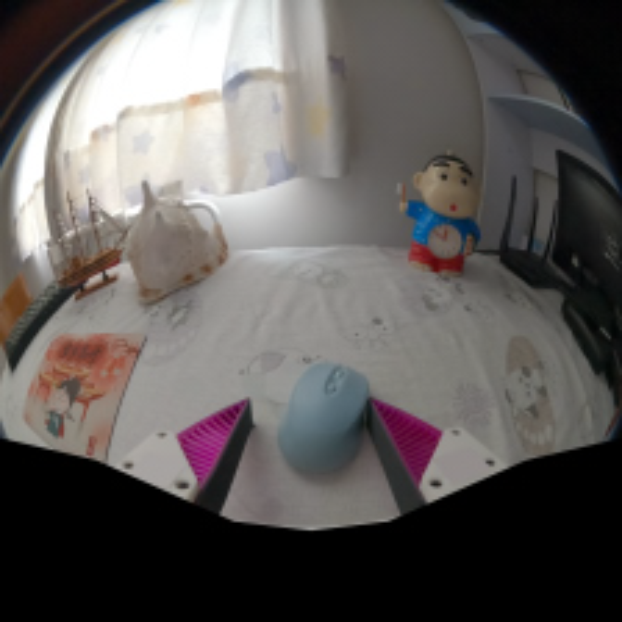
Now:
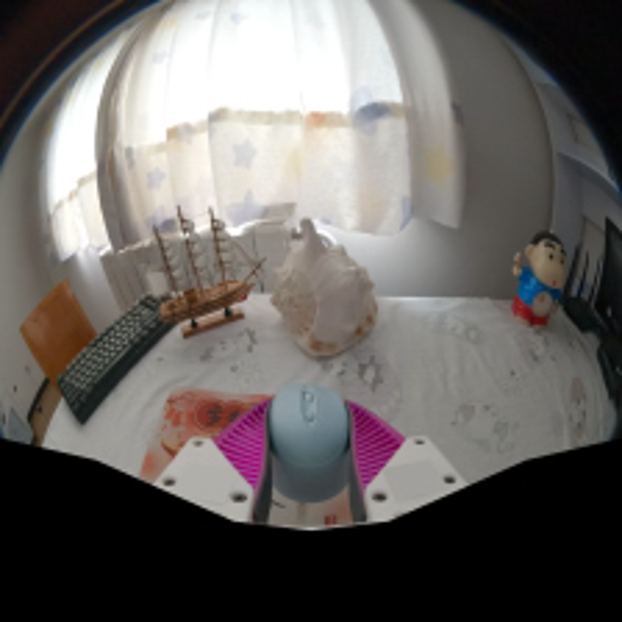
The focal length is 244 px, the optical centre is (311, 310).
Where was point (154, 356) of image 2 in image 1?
[54, 316]
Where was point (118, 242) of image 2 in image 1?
[55, 234]
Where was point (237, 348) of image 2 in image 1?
[100, 302]
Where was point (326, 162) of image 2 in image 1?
[199, 135]
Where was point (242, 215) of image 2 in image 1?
[138, 196]
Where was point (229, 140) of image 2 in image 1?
[131, 133]
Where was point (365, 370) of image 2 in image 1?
[176, 312]
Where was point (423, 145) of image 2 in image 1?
[304, 104]
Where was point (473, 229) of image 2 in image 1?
[370, 181]
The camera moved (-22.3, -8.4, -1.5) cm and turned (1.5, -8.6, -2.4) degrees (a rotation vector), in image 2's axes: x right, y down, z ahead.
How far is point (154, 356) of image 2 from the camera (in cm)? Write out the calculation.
Same point in image 1: (54, 316)
Lens distortion: too large to triangulate
Depth by eye ≈ 36.9 cm
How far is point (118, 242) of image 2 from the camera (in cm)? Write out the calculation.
Same point in image 1: (55, 234)
Lens distortion: too large to triangulate
Depth by eye ≈ 56.9 cm
